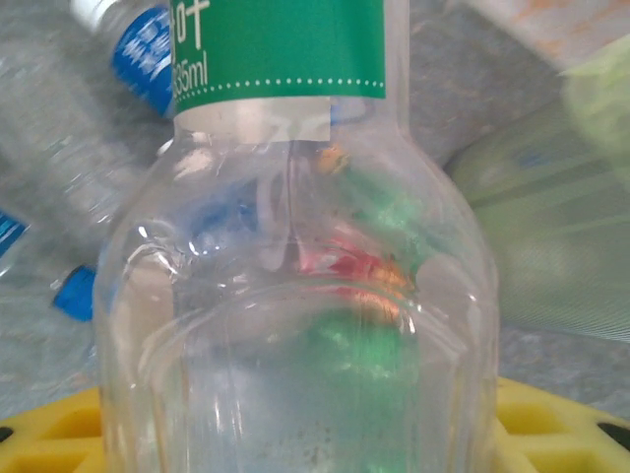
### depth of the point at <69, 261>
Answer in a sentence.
The camera is 0.267 meters from the point at <69, 261>.

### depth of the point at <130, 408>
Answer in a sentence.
The camera is 0.072 meters from the point at <130, 408>.

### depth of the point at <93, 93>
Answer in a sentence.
The camera is 0.288 meters from the point at <93, 93>.

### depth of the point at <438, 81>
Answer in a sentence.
The camera is 0.433 meters from the point at <438, 81>.

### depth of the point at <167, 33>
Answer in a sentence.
The camera is 0.252 meters from the point at <167, 33>.

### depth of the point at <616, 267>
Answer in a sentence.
The camera is 0.251 meters from the point at <616, 267>.

